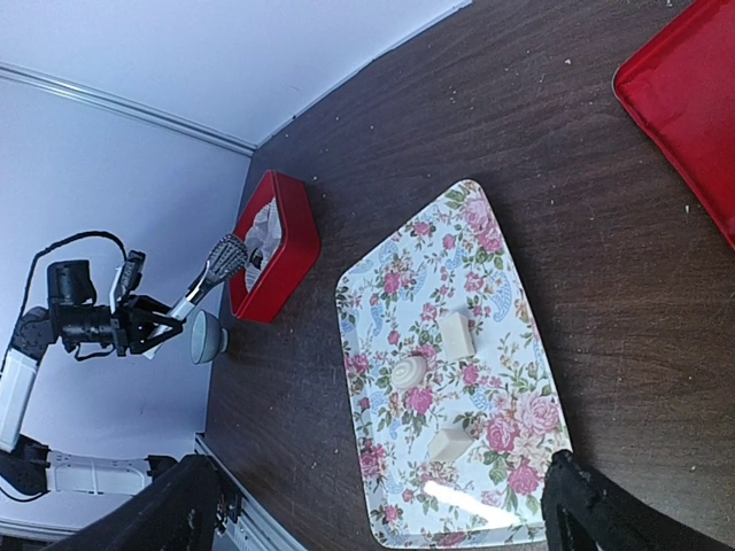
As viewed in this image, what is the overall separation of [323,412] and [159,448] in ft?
1.902

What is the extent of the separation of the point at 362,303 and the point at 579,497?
1.186 ft

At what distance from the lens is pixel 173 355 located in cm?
79.0

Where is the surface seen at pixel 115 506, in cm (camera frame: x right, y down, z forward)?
(-60.4, 54.7, 65.8)

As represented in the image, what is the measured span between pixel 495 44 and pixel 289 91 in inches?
18.34

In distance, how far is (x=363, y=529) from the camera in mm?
348

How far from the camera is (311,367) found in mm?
486

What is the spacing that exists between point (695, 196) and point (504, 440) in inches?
8.56

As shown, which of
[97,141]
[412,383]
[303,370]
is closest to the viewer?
[412,383]

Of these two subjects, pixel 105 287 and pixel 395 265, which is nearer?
pixel 395 265

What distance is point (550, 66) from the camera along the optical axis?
295 mm

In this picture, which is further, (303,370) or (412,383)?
(303,370)

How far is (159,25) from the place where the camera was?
51.7cm

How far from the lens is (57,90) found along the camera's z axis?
2.054 feet

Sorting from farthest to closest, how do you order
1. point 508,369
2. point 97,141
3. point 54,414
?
point 97,141, point 54,414, point 508,369

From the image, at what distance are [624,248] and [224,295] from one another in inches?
31.30

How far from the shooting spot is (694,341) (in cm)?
17.6

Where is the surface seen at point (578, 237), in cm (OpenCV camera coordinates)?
(14.8, -2.6, 25.5)

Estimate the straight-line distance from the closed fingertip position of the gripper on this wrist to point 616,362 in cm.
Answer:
19.7

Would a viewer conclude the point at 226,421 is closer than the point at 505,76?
No

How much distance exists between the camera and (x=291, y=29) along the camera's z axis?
1.744 feet

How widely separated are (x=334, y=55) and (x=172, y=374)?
29.13 inches

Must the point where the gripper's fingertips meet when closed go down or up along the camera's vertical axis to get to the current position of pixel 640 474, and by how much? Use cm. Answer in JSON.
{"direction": "down", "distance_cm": 7.0}

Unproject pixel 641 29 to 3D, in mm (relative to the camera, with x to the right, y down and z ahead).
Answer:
(222, -202, 224)

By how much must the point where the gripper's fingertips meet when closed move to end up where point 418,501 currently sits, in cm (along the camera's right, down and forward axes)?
(3.8, 14.7, 21.1)

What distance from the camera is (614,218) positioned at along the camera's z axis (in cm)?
23.4

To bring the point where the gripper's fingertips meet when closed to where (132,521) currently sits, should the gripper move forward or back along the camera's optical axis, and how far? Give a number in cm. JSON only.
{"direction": "back", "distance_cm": 3.5}
